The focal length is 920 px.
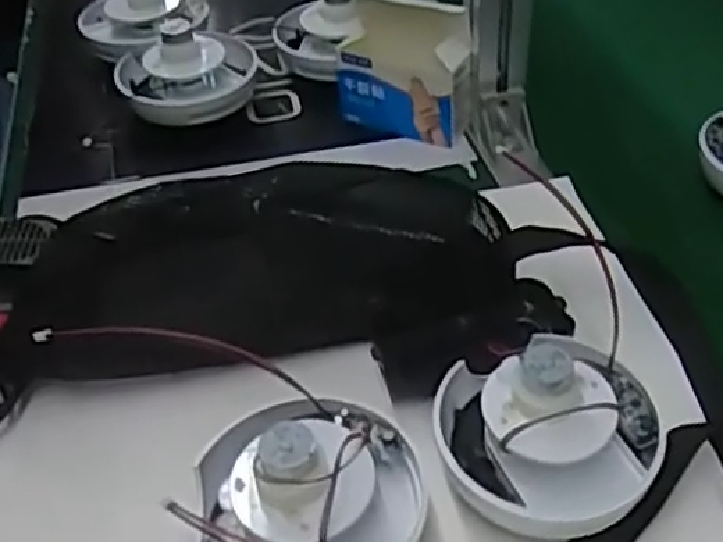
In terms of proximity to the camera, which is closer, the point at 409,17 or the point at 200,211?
the point at 200,211

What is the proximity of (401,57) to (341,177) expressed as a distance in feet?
0.494

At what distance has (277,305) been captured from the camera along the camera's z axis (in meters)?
0.526

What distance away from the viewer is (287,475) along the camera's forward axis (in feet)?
1.293

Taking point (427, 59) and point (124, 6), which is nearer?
point (427, 59)

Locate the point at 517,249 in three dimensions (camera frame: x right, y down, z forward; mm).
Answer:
(91, -13, 531)

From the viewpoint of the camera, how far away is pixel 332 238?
1.755 feet

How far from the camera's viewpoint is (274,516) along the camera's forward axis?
1.333ft

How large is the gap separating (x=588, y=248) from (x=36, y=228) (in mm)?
328

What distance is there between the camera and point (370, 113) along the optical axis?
708 mm

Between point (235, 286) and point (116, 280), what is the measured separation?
65mm

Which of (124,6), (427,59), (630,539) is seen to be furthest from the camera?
(124,6)

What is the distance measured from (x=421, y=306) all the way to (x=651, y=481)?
167mm

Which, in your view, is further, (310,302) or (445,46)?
(445,46)

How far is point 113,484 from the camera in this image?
20.29 inches

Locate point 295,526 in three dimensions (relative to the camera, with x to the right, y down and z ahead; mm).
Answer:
(-27, 107, 405)

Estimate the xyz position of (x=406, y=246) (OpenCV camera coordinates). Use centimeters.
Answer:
(2.7, -1.5, 53.8)

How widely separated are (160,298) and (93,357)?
4.8cm

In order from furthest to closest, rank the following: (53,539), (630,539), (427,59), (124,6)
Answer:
(124,6) > (427,59) > (53,539) > (630,539)

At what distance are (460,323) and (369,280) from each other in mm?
59

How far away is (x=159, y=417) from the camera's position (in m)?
0.526

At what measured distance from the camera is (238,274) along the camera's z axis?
0.523 metres

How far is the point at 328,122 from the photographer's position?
73.3 centimetres
